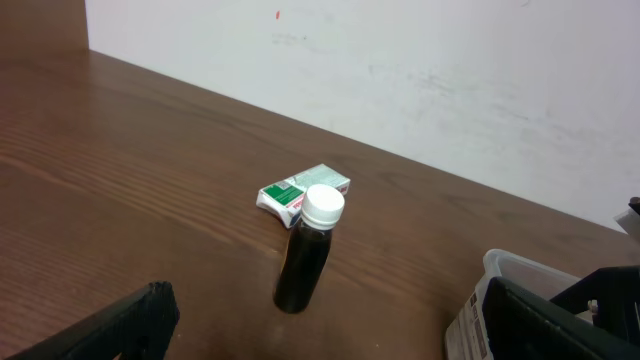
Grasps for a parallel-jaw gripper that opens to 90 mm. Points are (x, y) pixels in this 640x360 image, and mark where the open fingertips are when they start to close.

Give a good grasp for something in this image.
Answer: [[283, 218], [345, 240]]

